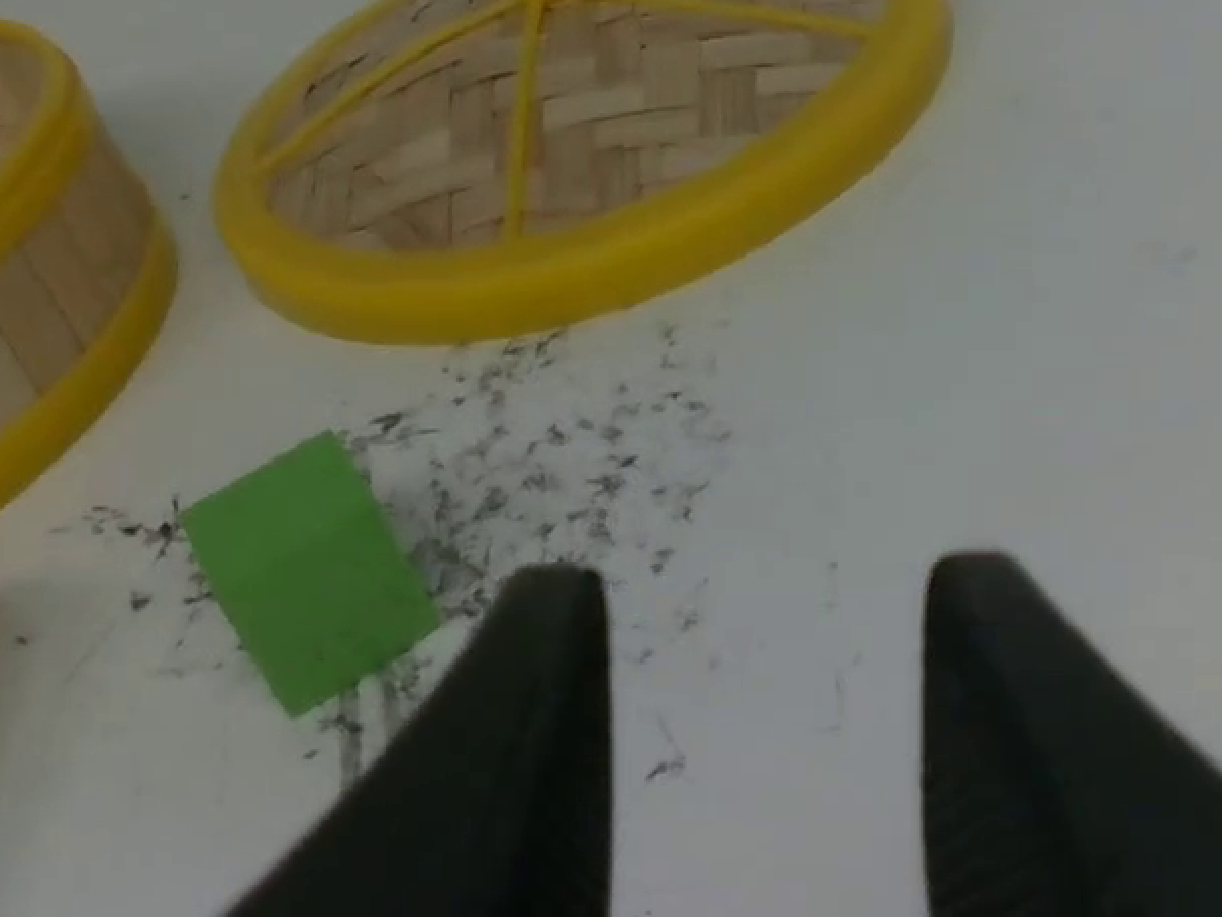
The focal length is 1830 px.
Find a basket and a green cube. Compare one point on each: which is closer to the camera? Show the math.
Basket: pixel (604, 102), depth ≈ 48.5 cm
Green cube: pixel (316, 586), depth ≈ 35.9 cm
Compare the depths: 35.9 < 48.5
Closer to the camera: green cube
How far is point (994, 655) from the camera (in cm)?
10.0
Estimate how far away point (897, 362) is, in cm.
40.2
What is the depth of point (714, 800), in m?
0.32
